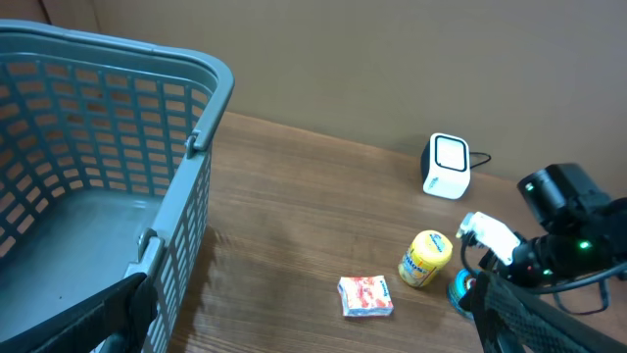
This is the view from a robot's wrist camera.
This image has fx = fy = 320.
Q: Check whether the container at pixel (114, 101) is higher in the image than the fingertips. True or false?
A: True.
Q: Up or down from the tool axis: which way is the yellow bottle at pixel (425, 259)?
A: Go down.
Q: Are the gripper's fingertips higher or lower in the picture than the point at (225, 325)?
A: In the picture, the gripper's fingertips appear higher than the point at (225, 325).
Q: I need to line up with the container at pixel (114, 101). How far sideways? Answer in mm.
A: Estimate: 258 mm to the left.
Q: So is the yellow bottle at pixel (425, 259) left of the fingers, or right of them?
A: For the yellow bottle at pixel (425, 259), it's right.
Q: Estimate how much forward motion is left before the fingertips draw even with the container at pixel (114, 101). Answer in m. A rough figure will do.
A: 0.34 m in the pointing direction.
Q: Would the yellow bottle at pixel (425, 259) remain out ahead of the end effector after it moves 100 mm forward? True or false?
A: True.
